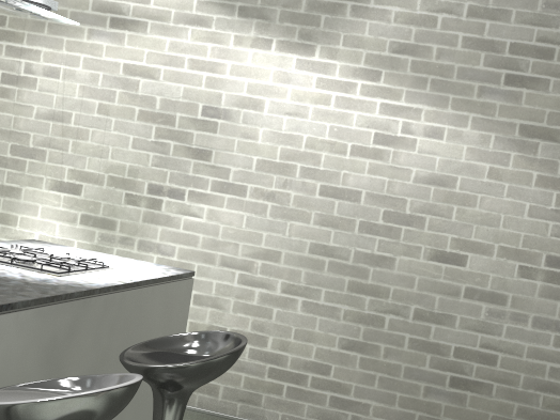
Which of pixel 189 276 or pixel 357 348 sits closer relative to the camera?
pixel 189 276

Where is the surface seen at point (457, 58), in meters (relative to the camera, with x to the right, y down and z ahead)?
(1.01, -0.86, 5.37)

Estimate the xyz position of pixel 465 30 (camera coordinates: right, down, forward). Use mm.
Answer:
(1050, -1015, 5364)

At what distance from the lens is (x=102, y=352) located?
388cm

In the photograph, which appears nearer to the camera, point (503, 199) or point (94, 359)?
point (94, 359)

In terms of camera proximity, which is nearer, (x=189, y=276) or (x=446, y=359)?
(x=189, y=276)

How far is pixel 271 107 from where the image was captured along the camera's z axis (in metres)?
5.68

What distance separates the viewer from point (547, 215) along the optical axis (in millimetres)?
5230

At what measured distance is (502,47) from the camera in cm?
530

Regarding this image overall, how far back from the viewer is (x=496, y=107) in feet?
17.4

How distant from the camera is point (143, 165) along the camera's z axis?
5.91 m

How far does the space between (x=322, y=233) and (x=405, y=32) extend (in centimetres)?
126

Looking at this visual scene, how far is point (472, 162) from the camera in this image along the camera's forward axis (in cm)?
535

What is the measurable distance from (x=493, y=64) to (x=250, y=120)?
57.4 inches

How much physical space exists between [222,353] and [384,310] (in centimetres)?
215

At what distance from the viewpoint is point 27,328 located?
3.29 metres

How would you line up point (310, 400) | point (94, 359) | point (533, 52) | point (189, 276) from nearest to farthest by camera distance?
point (94, 359)
point (189, 276)
point (533, 52)
point (310, 400)

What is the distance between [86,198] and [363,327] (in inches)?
75.8

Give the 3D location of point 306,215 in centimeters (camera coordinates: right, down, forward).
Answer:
(16, 3, 562)

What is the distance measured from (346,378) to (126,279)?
1923 millimetres

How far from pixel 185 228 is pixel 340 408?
56.8 inches

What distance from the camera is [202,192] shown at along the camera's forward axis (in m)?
5.80

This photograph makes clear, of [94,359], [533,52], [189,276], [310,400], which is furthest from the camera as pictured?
[310,400]
